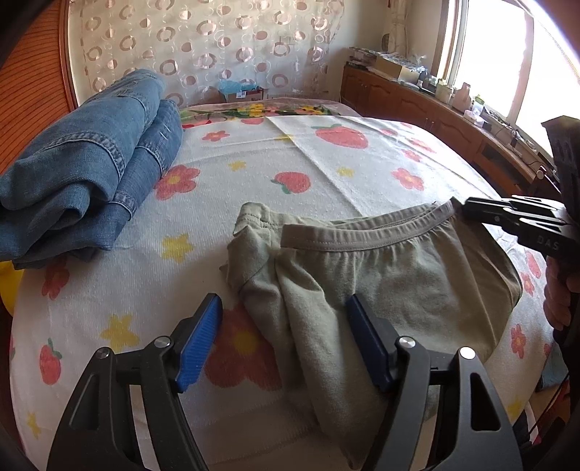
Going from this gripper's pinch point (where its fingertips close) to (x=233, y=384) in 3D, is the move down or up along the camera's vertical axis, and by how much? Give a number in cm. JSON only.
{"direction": "down", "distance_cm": 3.6}

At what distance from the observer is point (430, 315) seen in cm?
11.3

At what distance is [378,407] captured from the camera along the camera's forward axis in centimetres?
6.7

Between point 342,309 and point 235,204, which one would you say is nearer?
point 342,309

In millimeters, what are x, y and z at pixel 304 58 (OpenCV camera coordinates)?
(173, -1612, 1449)

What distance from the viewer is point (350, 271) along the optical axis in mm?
124

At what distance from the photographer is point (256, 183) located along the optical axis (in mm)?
194

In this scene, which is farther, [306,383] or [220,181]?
[220,181]

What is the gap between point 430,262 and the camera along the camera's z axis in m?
0.13

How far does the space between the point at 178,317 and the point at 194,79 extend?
1.98m

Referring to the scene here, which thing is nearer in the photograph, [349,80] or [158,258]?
[158,258]

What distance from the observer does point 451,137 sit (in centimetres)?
96.6

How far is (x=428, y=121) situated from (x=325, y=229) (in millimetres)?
1548

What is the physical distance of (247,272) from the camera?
0.12 meters

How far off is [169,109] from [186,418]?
0.32 meters

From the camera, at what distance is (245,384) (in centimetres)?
9.6

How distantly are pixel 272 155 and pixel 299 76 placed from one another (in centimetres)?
194.3

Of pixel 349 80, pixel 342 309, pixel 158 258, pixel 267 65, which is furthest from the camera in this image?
pixel 349 80

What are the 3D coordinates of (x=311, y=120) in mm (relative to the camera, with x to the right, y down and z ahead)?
(41, -189, 306)

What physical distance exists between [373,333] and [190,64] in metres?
2.03

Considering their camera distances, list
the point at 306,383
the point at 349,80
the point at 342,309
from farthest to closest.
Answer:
the point at 349,80 > the point at 342,309 > the point at 306,383

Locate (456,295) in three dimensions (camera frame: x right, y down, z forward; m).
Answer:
(0.120, 0.035, 0.119)

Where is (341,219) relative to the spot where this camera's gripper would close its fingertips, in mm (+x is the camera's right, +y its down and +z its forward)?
(45, -54, 42)

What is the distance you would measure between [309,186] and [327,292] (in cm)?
11.1

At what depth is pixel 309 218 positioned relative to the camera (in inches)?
6.72

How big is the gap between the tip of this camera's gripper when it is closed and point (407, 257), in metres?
0.09

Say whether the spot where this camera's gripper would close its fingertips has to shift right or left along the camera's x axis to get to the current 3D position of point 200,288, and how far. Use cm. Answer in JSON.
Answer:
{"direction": "left", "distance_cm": 5.1}
